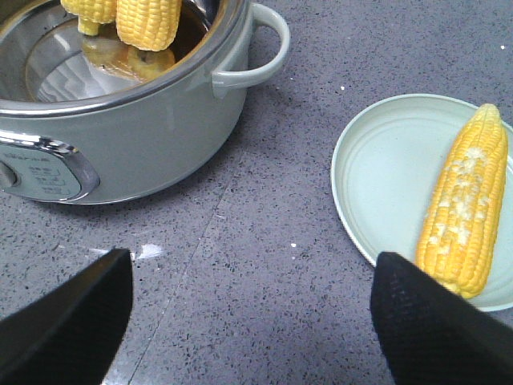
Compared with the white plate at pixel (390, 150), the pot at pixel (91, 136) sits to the left in the photo.
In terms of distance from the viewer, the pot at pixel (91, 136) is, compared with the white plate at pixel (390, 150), closer.
